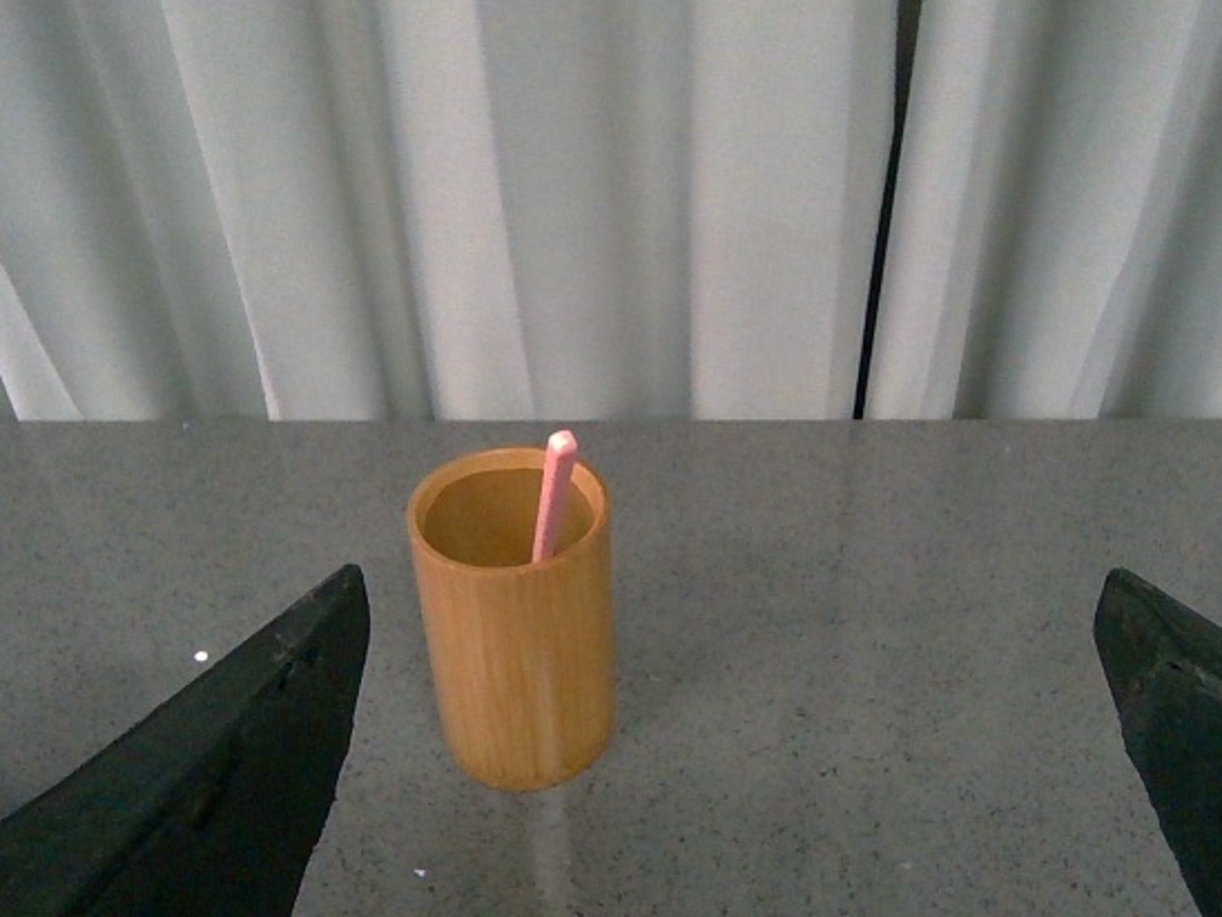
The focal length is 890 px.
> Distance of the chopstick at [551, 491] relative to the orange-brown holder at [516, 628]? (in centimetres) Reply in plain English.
roughly 8.2 centimetres
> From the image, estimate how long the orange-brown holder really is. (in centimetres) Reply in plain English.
Maybe 15.1 centimetres.
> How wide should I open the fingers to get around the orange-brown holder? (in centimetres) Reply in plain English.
About 7.6 centimetres.
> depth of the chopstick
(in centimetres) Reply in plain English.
Its depth is about 28.8 centimetres.
